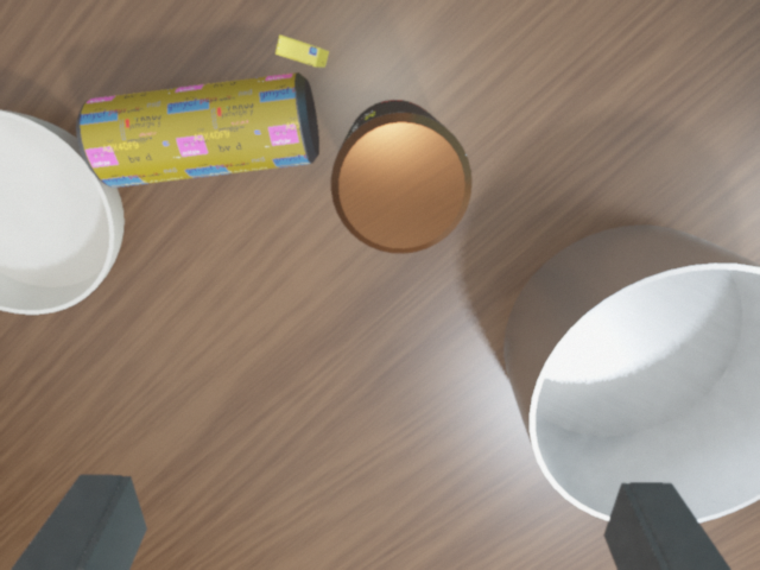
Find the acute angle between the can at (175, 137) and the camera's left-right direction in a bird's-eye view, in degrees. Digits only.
7
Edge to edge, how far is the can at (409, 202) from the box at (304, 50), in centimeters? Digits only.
3.6
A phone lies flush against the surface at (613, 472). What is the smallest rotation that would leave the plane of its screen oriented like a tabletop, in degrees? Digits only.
88
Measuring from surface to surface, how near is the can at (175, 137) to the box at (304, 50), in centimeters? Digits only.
0.7
